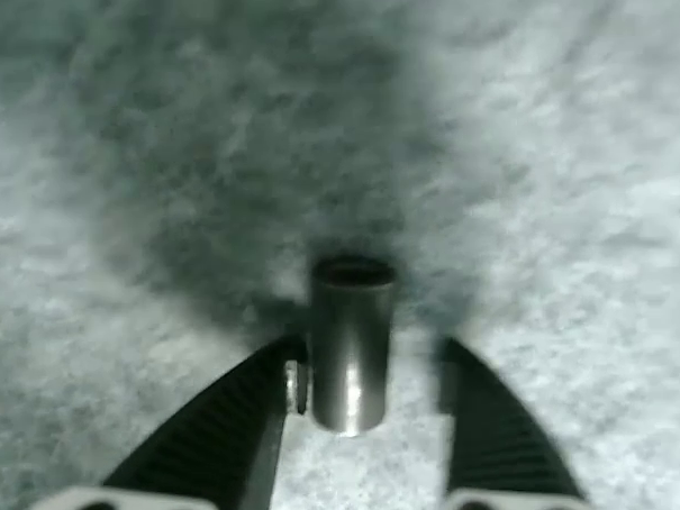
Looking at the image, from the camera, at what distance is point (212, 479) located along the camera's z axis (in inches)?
3.18

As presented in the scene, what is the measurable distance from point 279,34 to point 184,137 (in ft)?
0.088

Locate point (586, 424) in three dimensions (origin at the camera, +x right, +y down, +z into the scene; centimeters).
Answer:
(6.2, 4.3, 12.7)

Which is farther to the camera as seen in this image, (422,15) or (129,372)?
(129,372)

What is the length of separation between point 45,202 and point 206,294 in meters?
0.037

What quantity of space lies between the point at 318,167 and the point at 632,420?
3.97 inches

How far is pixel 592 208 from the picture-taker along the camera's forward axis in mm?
107

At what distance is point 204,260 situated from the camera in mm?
109

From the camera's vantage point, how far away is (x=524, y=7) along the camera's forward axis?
93 millimetres

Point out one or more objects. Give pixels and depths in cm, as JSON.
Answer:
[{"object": "short dark metal cylindrical sleeve", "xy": [351, 342], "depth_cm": 10.3}]

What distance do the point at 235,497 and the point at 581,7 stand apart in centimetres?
10.4

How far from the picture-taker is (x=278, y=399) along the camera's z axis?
10.3 centimetres

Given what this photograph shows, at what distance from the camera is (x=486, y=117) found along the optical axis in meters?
0.100

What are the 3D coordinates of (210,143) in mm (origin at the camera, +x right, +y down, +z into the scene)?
(-26, -22, 101)

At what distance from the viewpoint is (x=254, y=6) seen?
0.305 ft

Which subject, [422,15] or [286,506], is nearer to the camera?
[422,15]

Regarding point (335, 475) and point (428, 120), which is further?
point (335, 475)

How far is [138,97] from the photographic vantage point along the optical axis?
0.098 m
